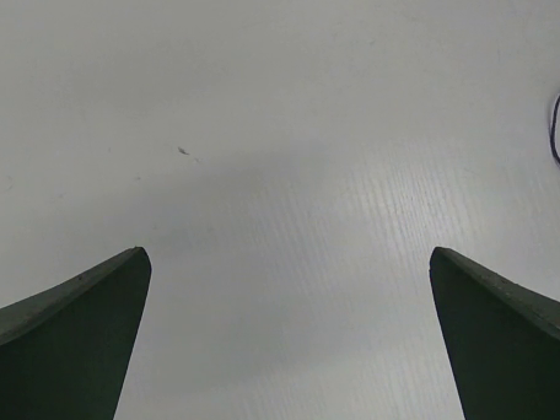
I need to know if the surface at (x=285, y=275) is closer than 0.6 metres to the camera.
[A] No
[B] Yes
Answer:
B
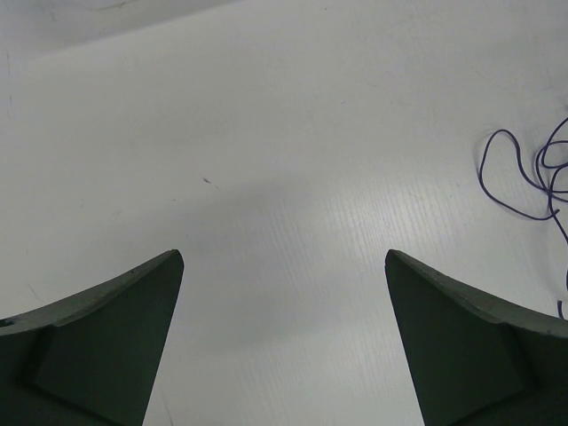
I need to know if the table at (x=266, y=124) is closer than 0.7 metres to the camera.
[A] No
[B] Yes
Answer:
B
